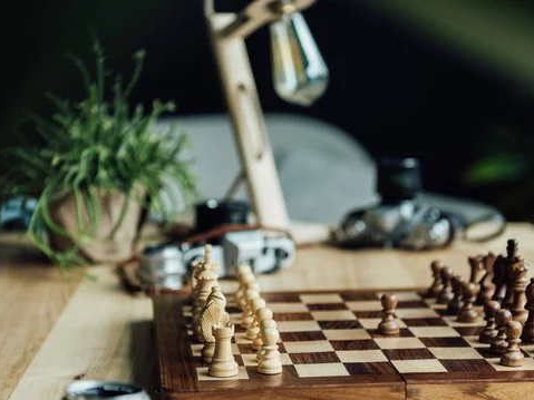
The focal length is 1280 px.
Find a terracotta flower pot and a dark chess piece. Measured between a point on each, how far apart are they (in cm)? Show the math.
Terracotta flower pot: pixel (104, 227), depth ~ 126.2 cm
Dark chess piece: pixel (510, 272), depth ~ 101.4 cm
Difference across the image ~ 35.9 cm
Depth difference = 126.2 - 101.4 = 24.8 cm
Total distance = sqrt(difference across the image**2 + depth difference**2) = sqrt(35.9**2 + 24.8**2) = 43.6 cm
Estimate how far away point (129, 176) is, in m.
1.266
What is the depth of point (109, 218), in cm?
126.1
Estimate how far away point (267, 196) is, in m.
1.401
